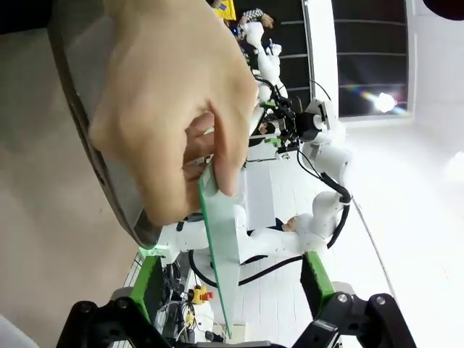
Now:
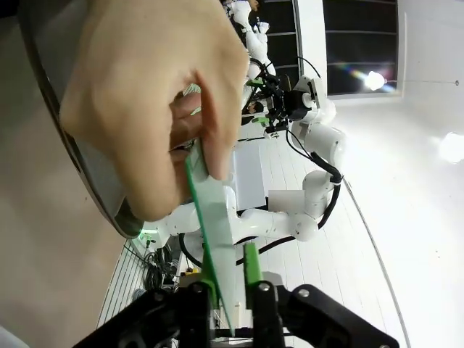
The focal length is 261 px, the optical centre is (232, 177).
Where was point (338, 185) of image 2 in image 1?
[348, 205]
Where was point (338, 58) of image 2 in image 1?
[349, 80]
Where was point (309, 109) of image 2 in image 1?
[320, 130]
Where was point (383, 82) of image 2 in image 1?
[393, 103]
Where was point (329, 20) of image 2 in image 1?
[341, 42]
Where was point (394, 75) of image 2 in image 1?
[404, 97]
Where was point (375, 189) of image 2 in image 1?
[384, 211]
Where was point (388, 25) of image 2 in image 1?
[398, 46]
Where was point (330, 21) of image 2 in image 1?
[341, 43]
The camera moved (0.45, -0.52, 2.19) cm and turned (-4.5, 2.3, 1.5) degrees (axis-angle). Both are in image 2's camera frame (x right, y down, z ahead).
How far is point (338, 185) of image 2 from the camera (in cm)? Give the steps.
Match in image 1: (348, 205)
Lens distortion: too large to triangulate
Estimated depth ≈ 80.5 cm
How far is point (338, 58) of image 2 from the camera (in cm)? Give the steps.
Match in image 1: (349, 80)
Lens distortion: too large to triangulate
Estimated depth ≈ 514.4 cm
